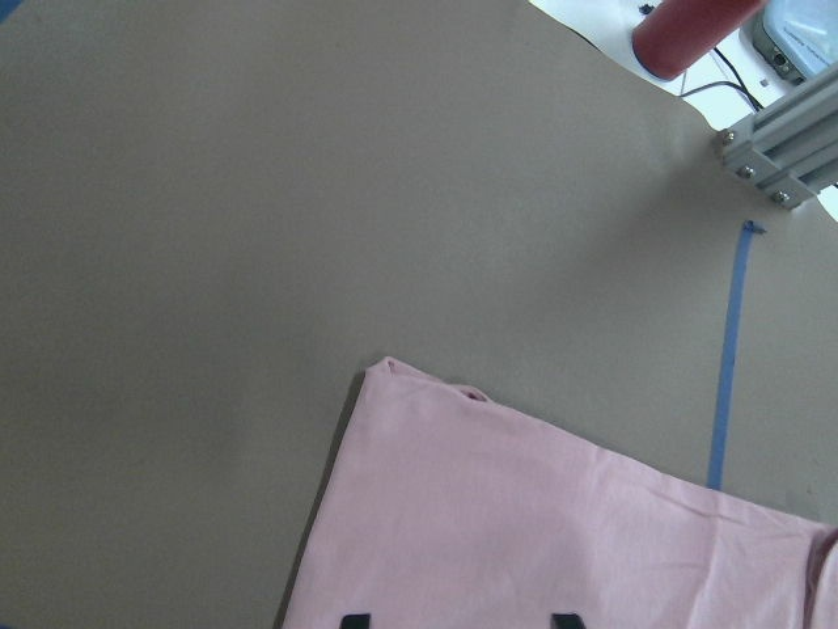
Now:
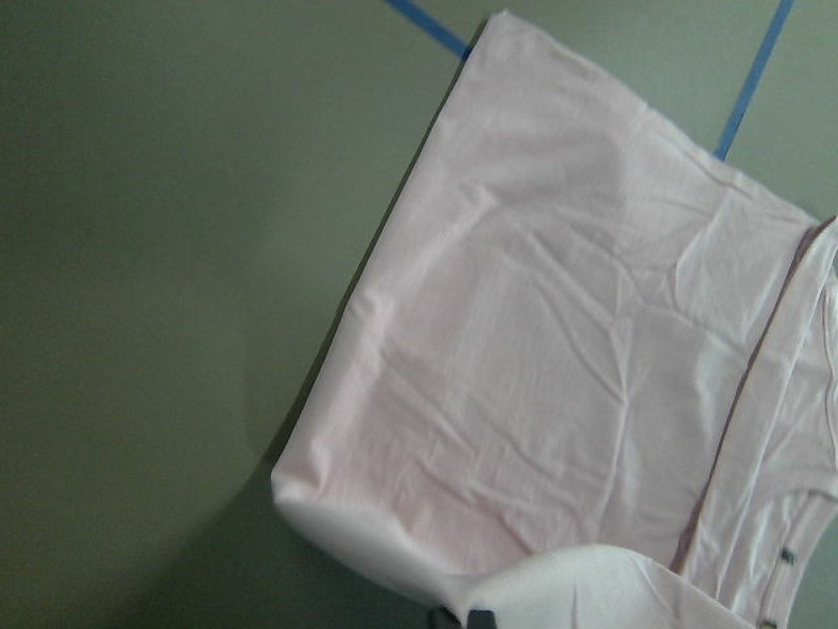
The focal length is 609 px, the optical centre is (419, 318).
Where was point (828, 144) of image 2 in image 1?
[811, 437]
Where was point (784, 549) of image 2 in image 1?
out of view
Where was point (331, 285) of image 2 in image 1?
out of view
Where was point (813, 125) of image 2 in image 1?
[791, 414]
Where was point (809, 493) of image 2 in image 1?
out of view
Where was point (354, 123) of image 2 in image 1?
out of view
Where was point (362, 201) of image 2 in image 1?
out of view
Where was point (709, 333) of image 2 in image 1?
out of view
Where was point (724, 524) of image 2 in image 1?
out of view
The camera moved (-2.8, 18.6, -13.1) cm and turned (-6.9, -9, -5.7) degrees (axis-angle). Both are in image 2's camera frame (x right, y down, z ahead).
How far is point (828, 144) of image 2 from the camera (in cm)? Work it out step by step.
In image 1: (811, 437)
Lens distortion: small
With the camera's turn undone = (811, 437) rotated by (6.9, 9, 5.7) degrees = (940, 419)
Shift in y = 419 - 144 = 275 px
Pixels from centre = 419 - 318 = 101 px
Depth = (focal length * move down - pixels from centre * move ahead) / shift = (609 * 18.6 - 101 * (-13.1)) / 275 = (11327.4 - (-1323.1)) / 275 = 12650.5 / 275 = 46.0 cm
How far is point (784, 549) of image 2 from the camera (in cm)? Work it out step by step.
In image 1: out of view, so can't triangulate
Depth by eye: about 39.3 cm
